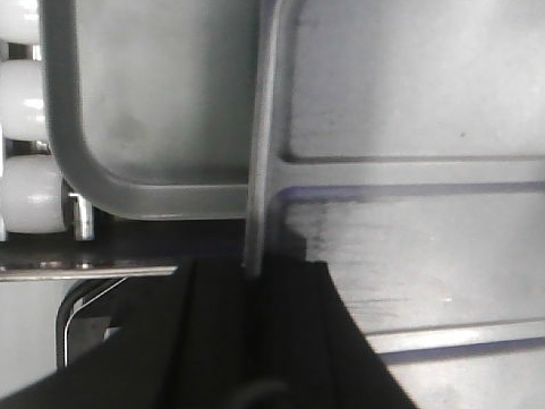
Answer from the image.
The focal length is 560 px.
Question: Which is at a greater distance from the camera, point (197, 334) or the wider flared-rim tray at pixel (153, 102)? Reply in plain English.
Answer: The wider flared-rim tray at pixel (153, 102), I'd say.

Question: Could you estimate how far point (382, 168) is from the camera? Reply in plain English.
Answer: 13.9 centimeters.

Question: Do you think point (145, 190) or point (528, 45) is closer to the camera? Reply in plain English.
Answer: Going with point (528, 45).

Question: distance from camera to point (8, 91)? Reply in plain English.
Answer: Somewhere near 22.3 centimeters.

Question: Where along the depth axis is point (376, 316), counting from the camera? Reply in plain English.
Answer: 15.3 centimeters, roughly.

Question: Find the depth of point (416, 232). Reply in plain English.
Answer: Somewhere near 14.8 centimeters.

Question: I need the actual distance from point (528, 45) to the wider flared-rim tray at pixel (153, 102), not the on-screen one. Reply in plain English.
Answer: Just about 12.7 centimeters.

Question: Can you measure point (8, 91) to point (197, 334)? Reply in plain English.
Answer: Estimated: 17.6 centimeters.

